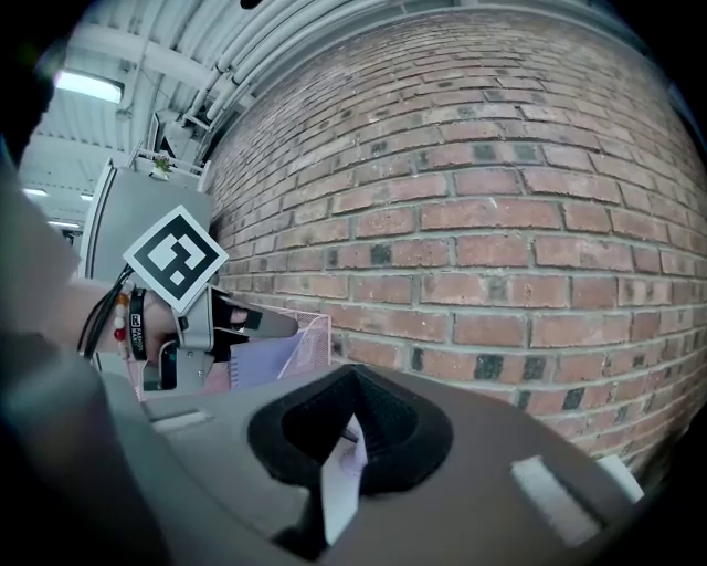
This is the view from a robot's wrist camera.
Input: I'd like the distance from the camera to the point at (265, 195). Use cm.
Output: ~48.9 cm
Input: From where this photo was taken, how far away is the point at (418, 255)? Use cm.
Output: ~25.6 cm
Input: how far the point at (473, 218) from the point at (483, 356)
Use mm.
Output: ~209 mm
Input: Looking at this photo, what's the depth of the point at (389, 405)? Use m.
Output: ~0.070 m
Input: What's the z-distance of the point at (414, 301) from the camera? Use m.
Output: ~0.256 m
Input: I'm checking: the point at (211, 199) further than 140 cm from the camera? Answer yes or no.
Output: no
